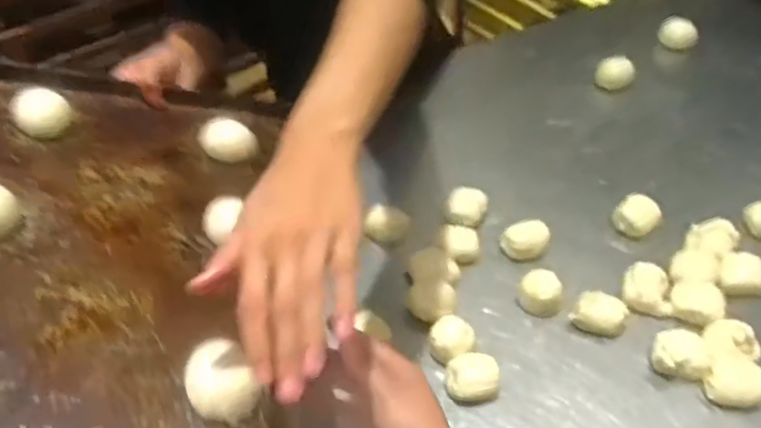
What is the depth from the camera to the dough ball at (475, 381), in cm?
74.5
